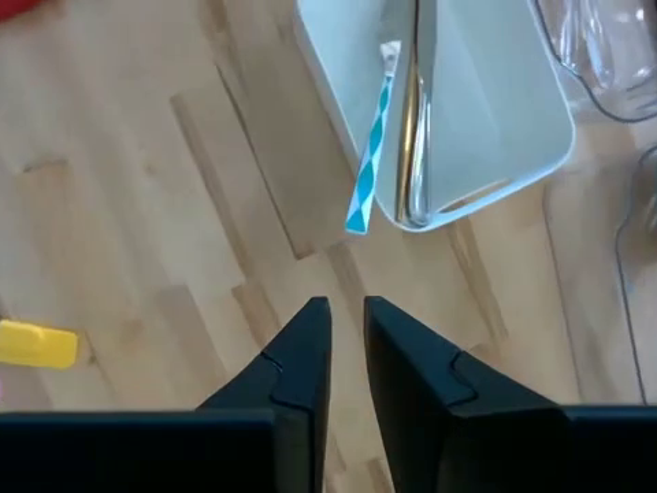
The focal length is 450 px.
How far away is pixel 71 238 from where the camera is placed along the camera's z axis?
33.3 centimetres

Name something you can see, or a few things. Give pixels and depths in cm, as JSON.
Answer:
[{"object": "thin metal utensil", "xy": [415, 123], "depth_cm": 30.0}, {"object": "blue-striped straw", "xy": [371, 151], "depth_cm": 29.4}]

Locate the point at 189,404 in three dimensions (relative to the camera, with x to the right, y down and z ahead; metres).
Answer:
(-0.113, 0.128, 0.357)

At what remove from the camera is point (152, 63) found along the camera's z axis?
1.082 feet

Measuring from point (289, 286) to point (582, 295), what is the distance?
255 millimetres

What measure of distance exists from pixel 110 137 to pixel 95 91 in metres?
0.036

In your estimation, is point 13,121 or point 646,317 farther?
point 646,317

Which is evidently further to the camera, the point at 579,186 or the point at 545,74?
the point at 579,186

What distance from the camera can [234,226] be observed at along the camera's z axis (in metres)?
0.349

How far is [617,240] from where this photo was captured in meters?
0.394

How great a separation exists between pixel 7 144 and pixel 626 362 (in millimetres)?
543

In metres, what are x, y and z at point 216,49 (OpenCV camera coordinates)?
(-0.086, -0.150, 0.335)

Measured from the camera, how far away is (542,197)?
0.382m

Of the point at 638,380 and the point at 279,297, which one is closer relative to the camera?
the point at 279,297

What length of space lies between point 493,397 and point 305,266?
11.85 inches

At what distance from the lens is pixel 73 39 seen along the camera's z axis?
0.320 meters

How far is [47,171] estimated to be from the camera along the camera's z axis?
32.7 centimetres

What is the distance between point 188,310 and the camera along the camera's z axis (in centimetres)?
35.0
